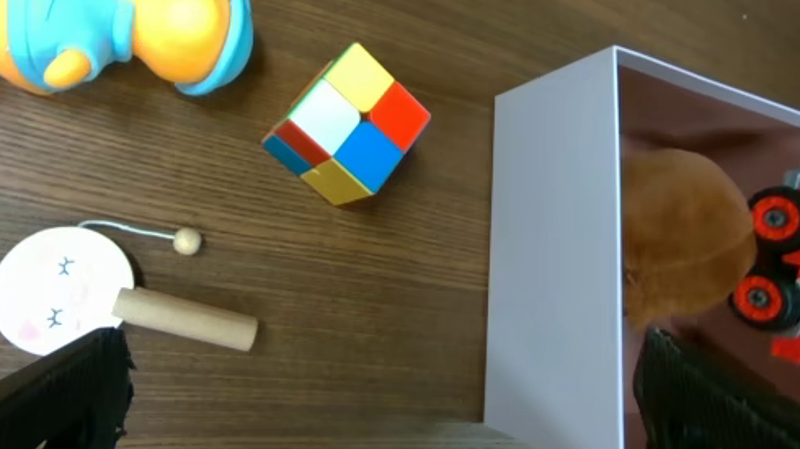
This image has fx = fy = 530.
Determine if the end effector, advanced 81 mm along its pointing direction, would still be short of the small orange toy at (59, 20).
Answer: yes
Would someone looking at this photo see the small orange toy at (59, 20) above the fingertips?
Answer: yes
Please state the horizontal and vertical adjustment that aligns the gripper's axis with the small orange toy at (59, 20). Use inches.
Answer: left: 4.5 in / up: 1.5 in
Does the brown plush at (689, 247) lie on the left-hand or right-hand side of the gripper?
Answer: right
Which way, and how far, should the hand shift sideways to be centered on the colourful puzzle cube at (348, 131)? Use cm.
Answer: left: 1.5 cm
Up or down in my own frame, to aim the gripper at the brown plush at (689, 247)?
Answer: down
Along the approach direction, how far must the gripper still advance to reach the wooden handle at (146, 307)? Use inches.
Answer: ~3.8 in
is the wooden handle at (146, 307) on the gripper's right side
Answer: no
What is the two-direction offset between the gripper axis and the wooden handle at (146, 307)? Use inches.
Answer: left: 3.8 in / down: 2.9 in
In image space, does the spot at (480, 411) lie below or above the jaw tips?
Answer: below
